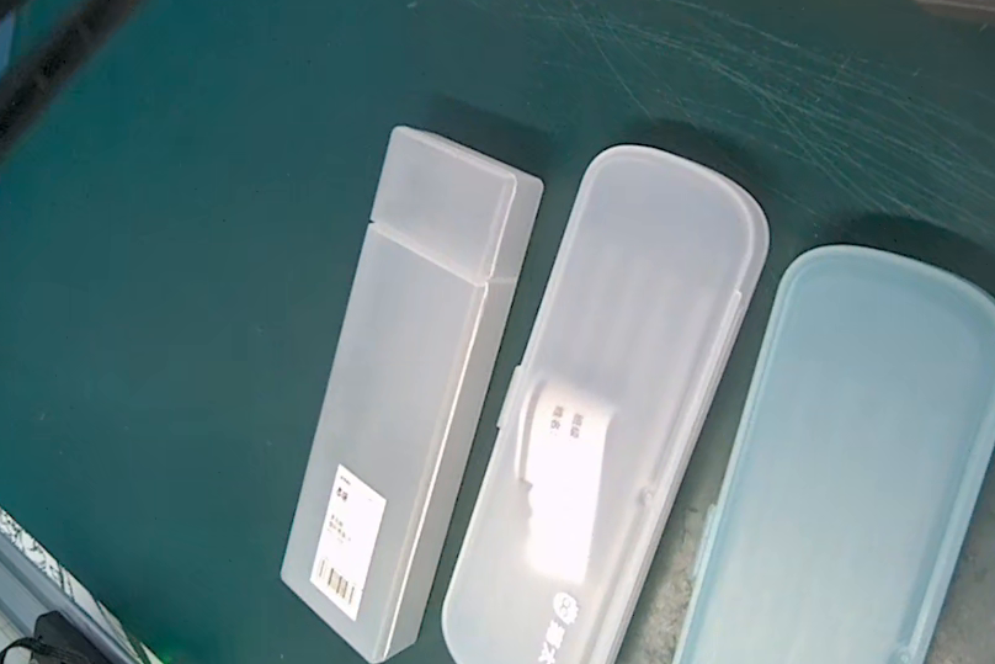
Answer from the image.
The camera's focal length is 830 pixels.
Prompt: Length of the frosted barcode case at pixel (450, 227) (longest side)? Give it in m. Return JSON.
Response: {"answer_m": 0.215}

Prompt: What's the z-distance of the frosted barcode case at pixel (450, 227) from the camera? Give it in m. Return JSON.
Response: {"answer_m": 0.353}

